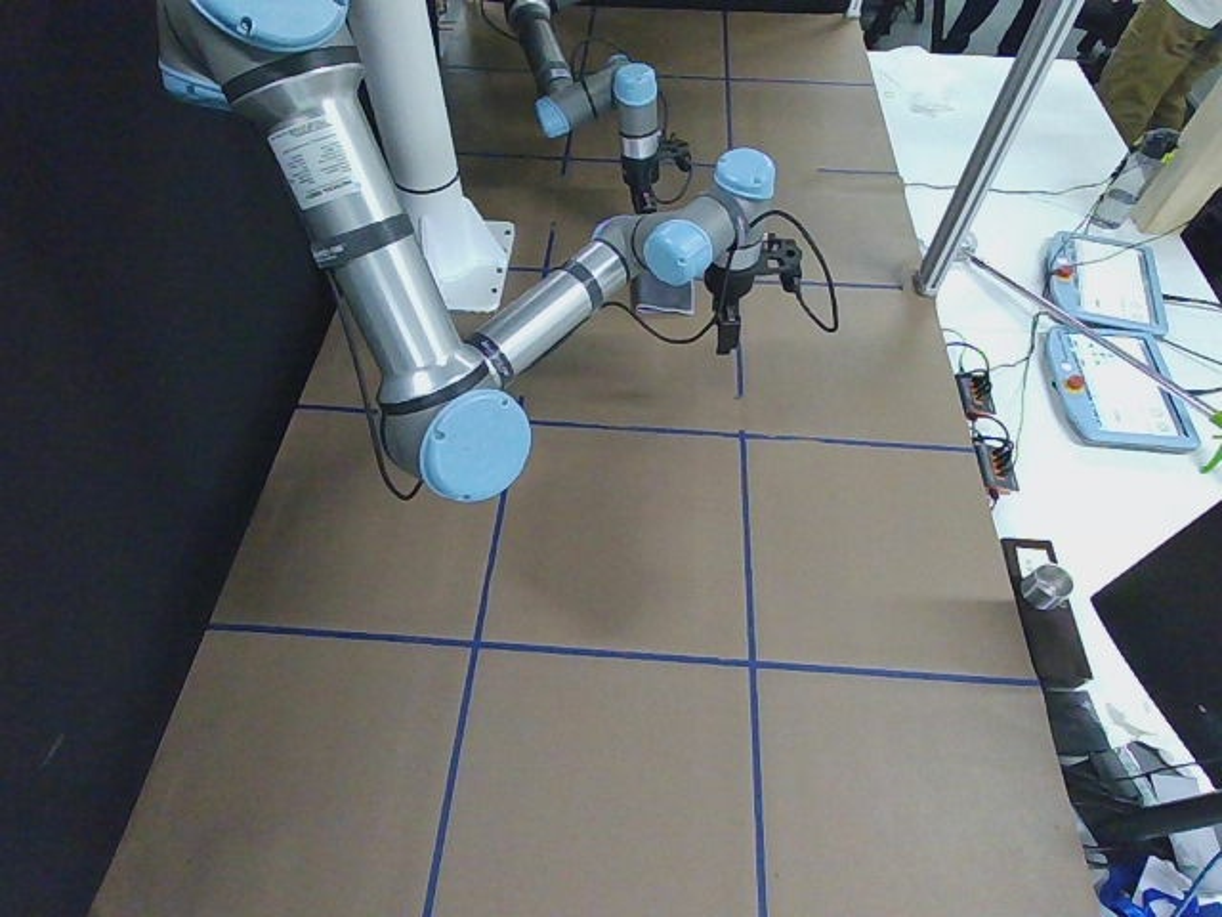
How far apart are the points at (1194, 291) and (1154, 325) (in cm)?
22.6
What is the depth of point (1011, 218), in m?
1.756
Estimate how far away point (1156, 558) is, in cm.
90.3
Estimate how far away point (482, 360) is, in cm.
70.7
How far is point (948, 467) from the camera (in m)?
1.198
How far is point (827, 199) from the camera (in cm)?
162.7
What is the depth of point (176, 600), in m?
1.126
